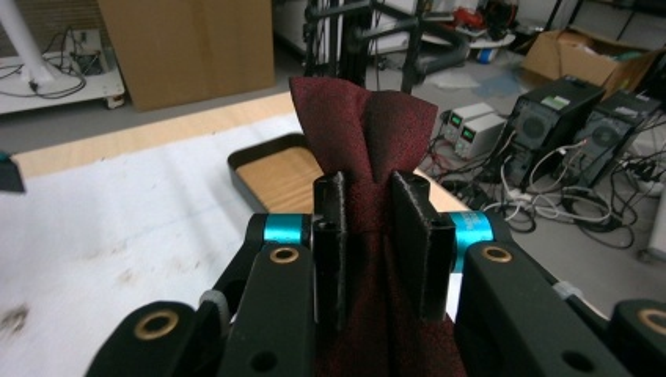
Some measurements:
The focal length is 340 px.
Does pixel x=517, y=124 lie beyond 0.5 m of the camera? (Y/N) -> Y
Does pixel x=58, y=154 lie beyond 0.2 m of the camera? (Y/N) -> Y
Does pixel x=201, y=43 lie beyond 4 m of the camera? (Y/N) -> N
Does pixel x=594, y=62 lie beyond 0.8 m of the camera? (Y/N) -> Y
Does pixel x=58, y=233 lie beyond 0.2 m of the camera? (Y/N) -> Y
Does pixel x=30, y=164 lie beyond 0.2 m of the camera? (Y/N) -> Y
How far are pixel x=594, y=62 and pixel x=30, y=164 from each other? -> I'd say 2.48 m.
What's the as-the-crow-flies distance from pixel x=51, y=54 to pixel x=58, y=233? -> It's about 2.04 m.
